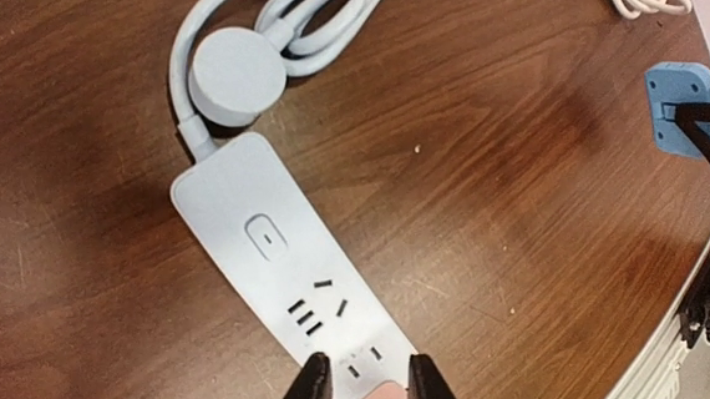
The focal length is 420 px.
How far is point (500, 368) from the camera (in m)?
0.23
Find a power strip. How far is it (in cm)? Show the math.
Pixel: (283, 273)
Edge pixels: (250, 309), (339, 246)
Span in pixels = sqrt((339 - 250)^2 + (309 - 246)^2) = 109 px
True span: about 4.3 cm
Distance = focal length * true span / span in pixels = 420 * 4.3 / 109 = 16.6 cm
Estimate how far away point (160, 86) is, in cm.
16.7
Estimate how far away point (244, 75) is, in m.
0.15
